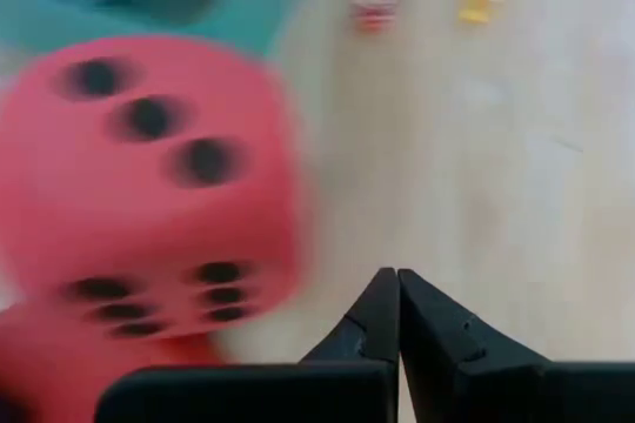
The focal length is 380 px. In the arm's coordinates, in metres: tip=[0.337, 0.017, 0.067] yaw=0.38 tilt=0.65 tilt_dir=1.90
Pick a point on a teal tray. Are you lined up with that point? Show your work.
Teal tray: pixel (42, 25)
Where the gripper would land if it went straight down: (376, 300)
Gap right in the image ≈ -0.163 m
Gap up in the image ≈ 0.129 m
Image right, in the arm's axes = (cos(yaw), sin(yaw)) = (cos(0.38), sin(0.38)) = (0.929, 0.371)
Image up, in the arm's axes = (-sin(yaw), cos(yaw)) = (-0.371, 0.929)
Move = gap right × image right + gap up × image up = -0.163 × (0.929, 0.371) + 0.129 × (-0.371, 0.929) = (-0.199, 0.059) m
Goal = tip + move = (0.337, 0.017) + (-0.199, 0.059) = (0.138, 0.076) m
Distance to move = √((-0.199)² + 0.059²) = 0.208 m
Lined up (within 0.02 m)? 0.208 ≥ 0.02, so no
